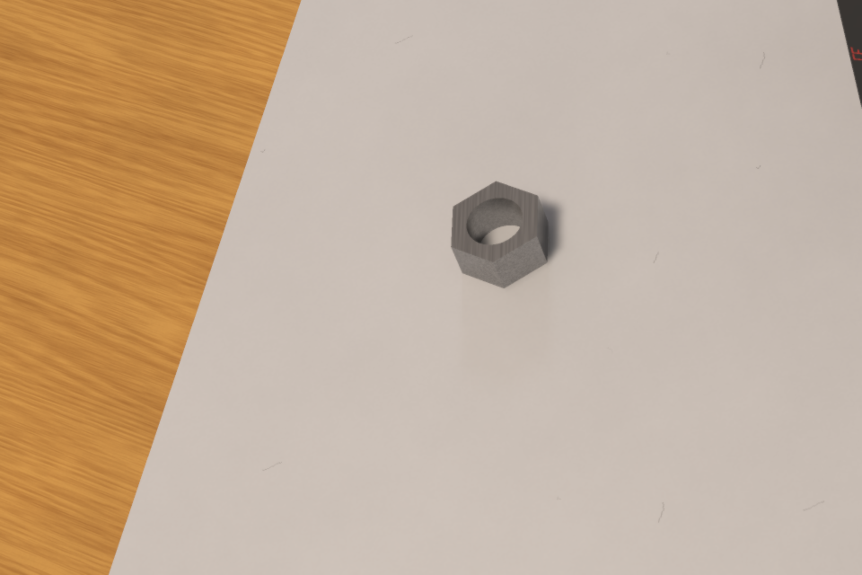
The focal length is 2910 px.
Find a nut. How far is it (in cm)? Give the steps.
Position in the image: (493, 216)
Opposite edges: (457, 260), (543, 209)
Apparent size = √((543 − 457)² + (260 − 209)²) = 100 px
Physical size ≈ 2.2 cm
Depth = focal length × physical size ÷ apparent size = 2910 × 2.2 ÷ 100 = 64.0 cm
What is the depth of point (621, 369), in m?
0.615
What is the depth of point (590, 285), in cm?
63.0
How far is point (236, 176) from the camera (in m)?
1.047
